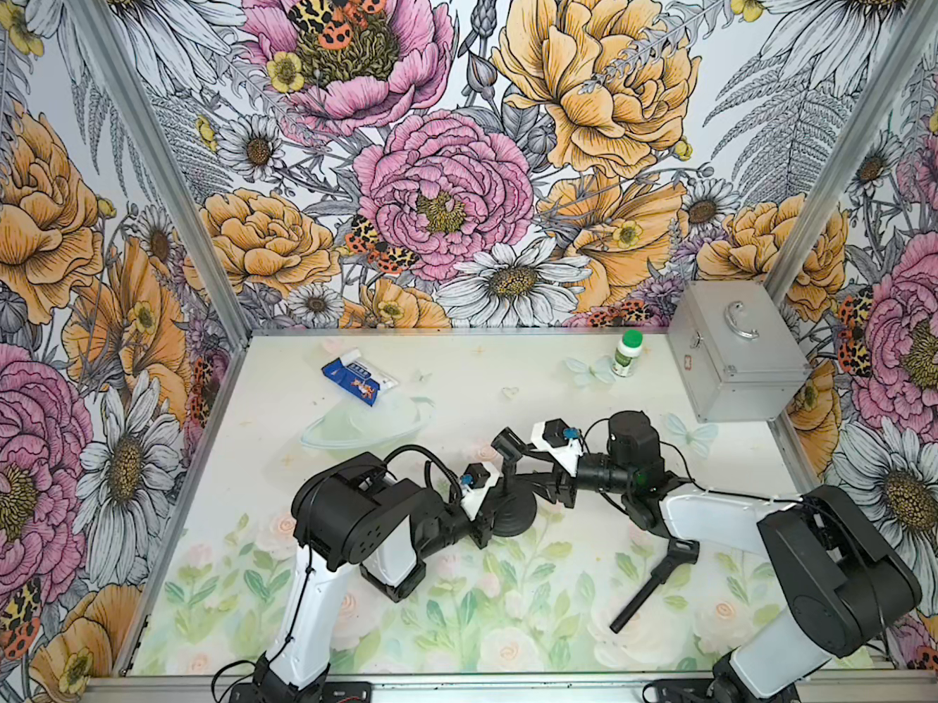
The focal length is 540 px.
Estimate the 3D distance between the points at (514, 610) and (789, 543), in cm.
48.0
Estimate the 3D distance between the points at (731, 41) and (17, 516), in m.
1.188
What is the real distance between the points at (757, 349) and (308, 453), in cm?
87.5
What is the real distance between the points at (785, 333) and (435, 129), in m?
0.753
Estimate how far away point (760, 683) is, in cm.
62.4
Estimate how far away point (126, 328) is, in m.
0.868
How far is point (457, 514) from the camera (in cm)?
85.6
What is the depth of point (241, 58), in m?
0.835
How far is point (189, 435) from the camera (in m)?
1.065
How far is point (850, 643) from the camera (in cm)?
45.2
